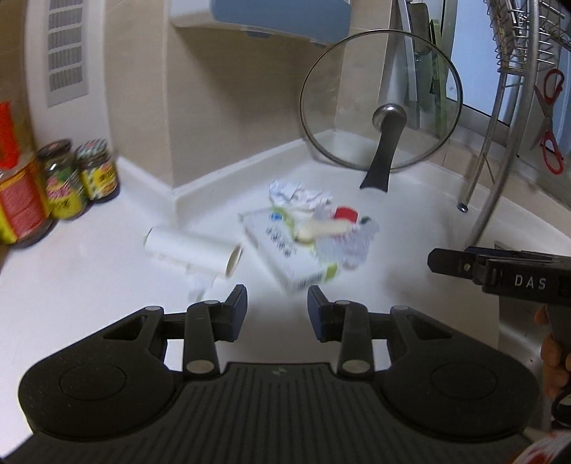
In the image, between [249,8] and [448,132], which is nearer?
[249,8]

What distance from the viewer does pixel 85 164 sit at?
33.5 cm

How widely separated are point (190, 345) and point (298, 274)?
21.0 cm

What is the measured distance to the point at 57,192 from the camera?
0.987ft

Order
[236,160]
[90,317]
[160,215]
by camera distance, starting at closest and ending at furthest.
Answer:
[90,317] < [160,215] < [236,160]

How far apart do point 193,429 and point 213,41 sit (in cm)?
34.7

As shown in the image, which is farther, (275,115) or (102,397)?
(275,115)

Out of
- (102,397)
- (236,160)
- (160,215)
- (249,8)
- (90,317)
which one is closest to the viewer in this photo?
(102,397)

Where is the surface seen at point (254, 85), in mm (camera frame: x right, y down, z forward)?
(-35, -209, 352)

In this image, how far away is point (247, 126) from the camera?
1.261 feet

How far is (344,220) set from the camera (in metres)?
0.34

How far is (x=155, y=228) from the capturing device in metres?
0.30

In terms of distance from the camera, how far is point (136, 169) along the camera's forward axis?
367mm

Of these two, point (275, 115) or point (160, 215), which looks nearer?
point (160, 215)

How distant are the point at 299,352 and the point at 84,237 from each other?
0.33 metres

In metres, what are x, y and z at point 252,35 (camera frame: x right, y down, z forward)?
(-0.027, -0.203, 0.228)

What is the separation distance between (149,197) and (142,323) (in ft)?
1.03

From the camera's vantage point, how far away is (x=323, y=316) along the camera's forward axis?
0.345 feet

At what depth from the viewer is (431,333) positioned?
7.4cm

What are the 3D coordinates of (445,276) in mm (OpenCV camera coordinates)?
(235, 69, 317)

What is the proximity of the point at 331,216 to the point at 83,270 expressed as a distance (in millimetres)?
355

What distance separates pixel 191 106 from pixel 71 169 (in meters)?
0.22

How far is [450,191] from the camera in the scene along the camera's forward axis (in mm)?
518
